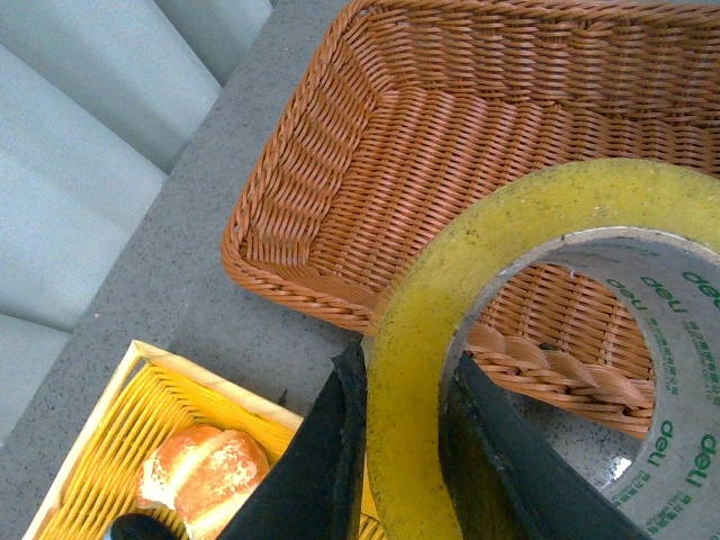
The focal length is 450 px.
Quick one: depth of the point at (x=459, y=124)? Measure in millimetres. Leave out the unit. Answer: 336
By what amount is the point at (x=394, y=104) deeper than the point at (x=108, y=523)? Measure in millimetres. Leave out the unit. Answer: 85
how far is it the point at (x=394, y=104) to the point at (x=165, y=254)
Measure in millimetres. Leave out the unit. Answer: 233
